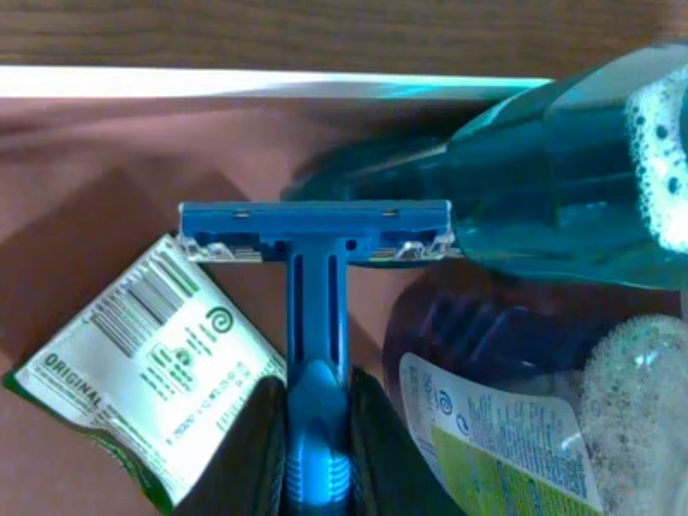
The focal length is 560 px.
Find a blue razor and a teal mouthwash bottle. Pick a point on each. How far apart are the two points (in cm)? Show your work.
Blue razor: pixel (324, 238), depth: about 9.0 cm
Teal mouthwash bottle: pixel (668, 169), depth: about 7.0 cm
Difference in the image plane: about 4.5 cm
Depth difference = 9.0 - 7.0 = 2.0 cm
Total distance = sqrt(difference in the image plane^2 + depth difference^2) = sqrt(4.5^2 + 2.0^2) = 4.9 cm
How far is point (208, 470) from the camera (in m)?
0.064
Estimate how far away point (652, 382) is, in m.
0.115
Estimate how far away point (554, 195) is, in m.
0.084
